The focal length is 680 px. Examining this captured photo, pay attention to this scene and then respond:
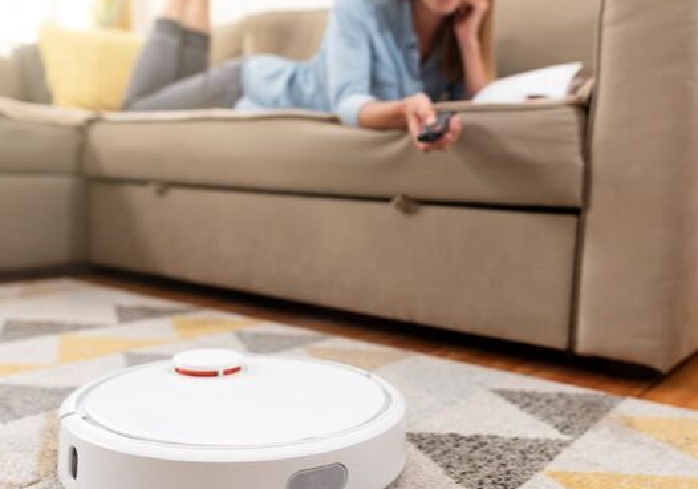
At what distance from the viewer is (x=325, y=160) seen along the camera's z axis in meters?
1.29

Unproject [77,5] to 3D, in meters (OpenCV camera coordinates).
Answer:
(-1.20, -1.05, 3.04)

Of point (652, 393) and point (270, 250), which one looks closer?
point (652, 393)

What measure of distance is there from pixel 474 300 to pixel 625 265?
0.25 m

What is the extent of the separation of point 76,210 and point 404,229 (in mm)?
1043

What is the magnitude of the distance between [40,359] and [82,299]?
500mm

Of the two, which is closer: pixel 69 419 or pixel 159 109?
pixel 69 419

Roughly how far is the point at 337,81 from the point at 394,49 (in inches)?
7.1

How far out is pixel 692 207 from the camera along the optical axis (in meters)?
0.95

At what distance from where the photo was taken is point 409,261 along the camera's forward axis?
3.96 feet

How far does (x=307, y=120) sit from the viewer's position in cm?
133

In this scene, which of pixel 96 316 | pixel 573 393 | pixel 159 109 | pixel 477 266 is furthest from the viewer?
pixel 159 109

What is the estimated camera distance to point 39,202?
1.75 m

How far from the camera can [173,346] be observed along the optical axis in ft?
3.67

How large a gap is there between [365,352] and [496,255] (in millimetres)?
265

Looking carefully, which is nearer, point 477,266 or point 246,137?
point 477,266

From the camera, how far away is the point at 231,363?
652 mm

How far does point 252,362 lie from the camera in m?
0.70

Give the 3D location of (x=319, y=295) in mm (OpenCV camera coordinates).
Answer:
(-58, 100, 1345)

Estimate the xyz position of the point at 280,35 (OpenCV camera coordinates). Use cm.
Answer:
(-21, -64, 207)

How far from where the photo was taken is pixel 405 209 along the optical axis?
120 cm

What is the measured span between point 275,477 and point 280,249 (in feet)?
3.02

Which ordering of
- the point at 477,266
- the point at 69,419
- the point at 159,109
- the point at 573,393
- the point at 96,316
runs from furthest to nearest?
the point at 159,109
the point at 96,316
the point at 477,266
the point at 573,393
the point at 69,419
